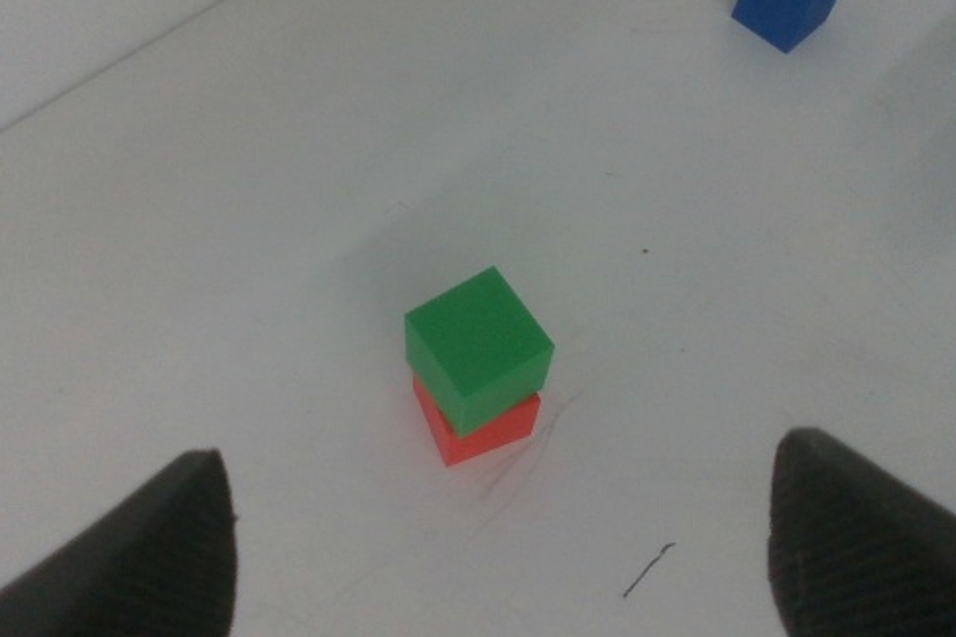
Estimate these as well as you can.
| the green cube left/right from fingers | left by 5 millimetres |
